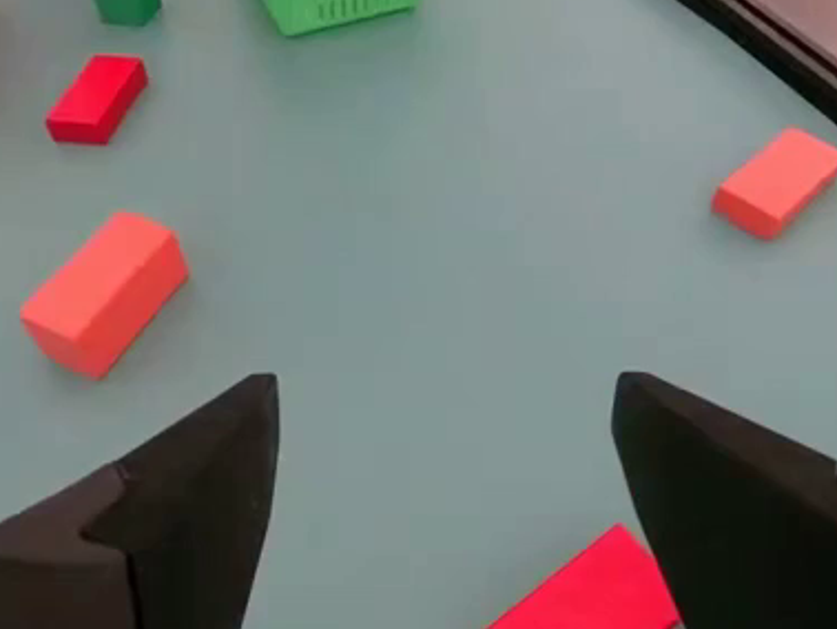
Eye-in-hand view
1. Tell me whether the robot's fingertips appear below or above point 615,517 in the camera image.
Above
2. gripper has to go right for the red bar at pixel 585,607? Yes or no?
Yes
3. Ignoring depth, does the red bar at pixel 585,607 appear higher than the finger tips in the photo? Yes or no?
No
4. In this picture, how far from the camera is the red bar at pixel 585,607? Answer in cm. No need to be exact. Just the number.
20
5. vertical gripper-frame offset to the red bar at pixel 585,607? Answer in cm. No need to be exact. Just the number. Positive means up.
-10
